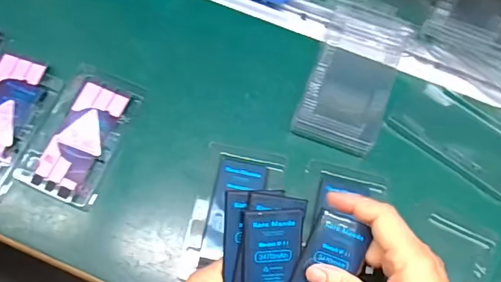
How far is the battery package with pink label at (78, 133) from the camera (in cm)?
41.9
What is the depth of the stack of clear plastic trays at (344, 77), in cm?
42.4
